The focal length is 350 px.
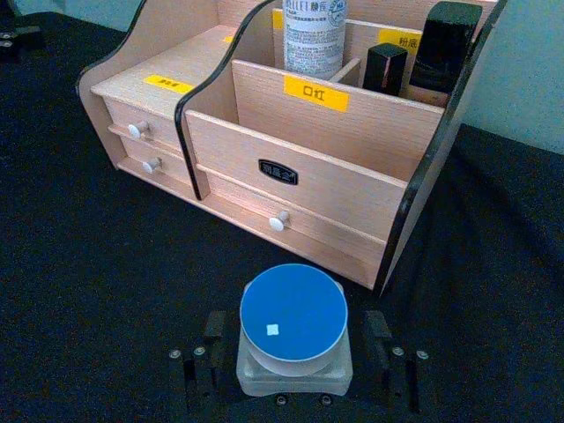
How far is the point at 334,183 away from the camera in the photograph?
20.9 centimetres

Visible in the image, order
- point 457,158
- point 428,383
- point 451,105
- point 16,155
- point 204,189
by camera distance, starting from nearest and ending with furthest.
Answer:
point 428,383 → point 451,105 → point 204,189 → point 457,158 → point 16,155

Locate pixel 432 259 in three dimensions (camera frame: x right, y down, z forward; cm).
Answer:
(11.6, 3.7, 26.3)

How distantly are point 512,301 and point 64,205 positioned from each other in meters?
0.372

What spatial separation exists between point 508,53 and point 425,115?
0.629ft

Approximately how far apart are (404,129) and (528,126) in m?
0.217

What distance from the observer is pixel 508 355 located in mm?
212

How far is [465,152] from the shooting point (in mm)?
339

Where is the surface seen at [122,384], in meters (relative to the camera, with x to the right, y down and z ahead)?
(-0.097, 0.106, 0.211)

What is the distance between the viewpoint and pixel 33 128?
413 mm

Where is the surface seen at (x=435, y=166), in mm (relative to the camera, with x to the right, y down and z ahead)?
(103, -30, 228)

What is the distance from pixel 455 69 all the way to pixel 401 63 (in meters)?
0.035

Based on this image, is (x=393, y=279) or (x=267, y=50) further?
(x=267, y=50)

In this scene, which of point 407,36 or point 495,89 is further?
point 495,89

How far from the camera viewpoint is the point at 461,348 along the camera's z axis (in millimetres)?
217

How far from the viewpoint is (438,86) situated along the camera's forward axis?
218 millimetres

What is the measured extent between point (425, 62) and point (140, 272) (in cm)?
24.6

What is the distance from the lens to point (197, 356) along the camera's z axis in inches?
5.21

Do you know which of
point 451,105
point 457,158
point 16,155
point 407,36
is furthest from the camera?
point 16,155

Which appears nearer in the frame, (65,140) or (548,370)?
(548,370)

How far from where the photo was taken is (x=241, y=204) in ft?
0.947

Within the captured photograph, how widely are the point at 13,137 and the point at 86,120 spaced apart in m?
0.081

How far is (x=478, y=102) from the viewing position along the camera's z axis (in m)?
0.363
